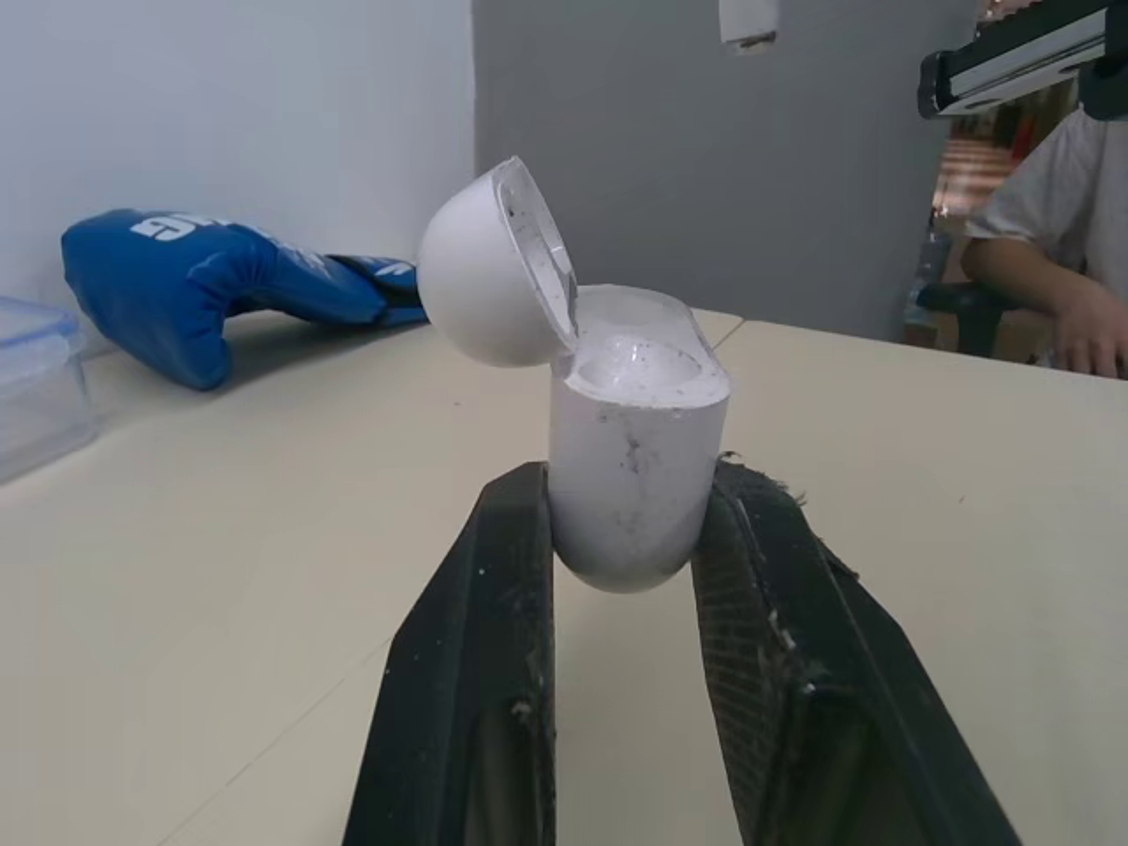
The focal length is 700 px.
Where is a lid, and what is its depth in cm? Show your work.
Position in the image: (496, 265)
Edges: (458, 196), (535, 364)
Apparent span = sqrt((535 - 458)^2 + (364 - 196)^2) = 185 px
Actual span: about 2.0 cm
Distance from the camera = focal length * actual span / apparent span = 700 * 2.0 / 185 = 7.6 cm
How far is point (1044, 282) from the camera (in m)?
0.88
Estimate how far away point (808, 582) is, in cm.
6.7
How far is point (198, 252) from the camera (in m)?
0.44
